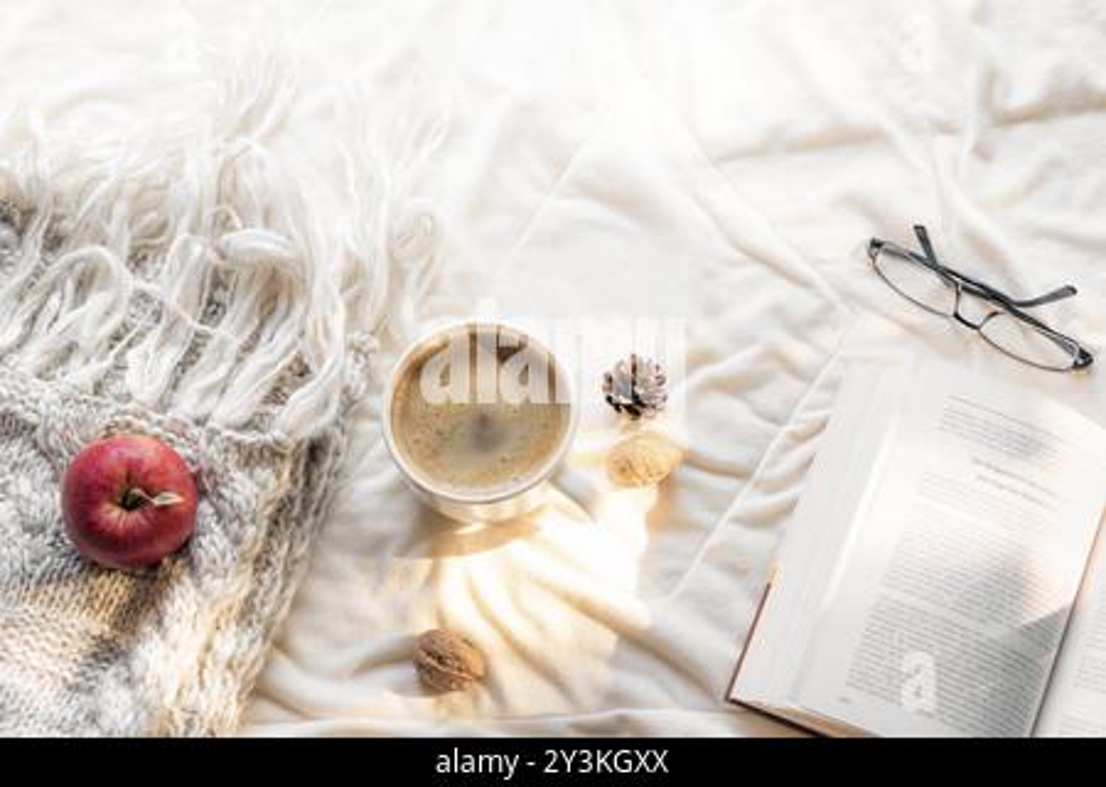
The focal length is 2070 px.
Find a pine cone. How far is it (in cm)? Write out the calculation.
Location: (635, 387)
Edges: (605, 375), (667, 399)
Size in pixels = sqrt((667 - 605)**2 + (399 - 375)**2) = 66 px
Actual size ~ 3.5 cm
Distance = focal length * actual size / size in pixels = 2070 * 3.5 / 66 = 109.8 cm
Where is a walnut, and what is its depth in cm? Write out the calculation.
Location: (642, 461)
Edges: (608, 470), (682, 448)
Size in pixels = sqrt((682 - 608)**2 + (470 - 448)**2) = 77 px
Actual size ~ 4.1 cm
Distance = focal length * actual size / size in pixels = 2070 * 4.1 / 77 = 110.2 cm
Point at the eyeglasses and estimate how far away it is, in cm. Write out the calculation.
Location: (989, 306)
Edges: (868, 247), (1090, 365)
Size in pixels = sqrt((1090 - 868)**2 + (365 - 247)**2) = 251 px
Actual size ~ 13.6 cm
Distance = focal length * actual size / size in pixels = 2070 * 13.6 / 251 = 112.2 cm
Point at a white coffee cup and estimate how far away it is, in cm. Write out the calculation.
Location: (480, 498)
Edges: (443, 328), (509, 517)
Size in pixels = sqrt((509 - 443)**2 + (517 - 328)**2) = 200 px
Actual size ~ 10.1 cm
Distance = focal length * actual size / size in pixels = 2070 * 10.1 / 200 = 104.5 cm
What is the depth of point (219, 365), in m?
1.086
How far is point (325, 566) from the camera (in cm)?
109.1
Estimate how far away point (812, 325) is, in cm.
112.2
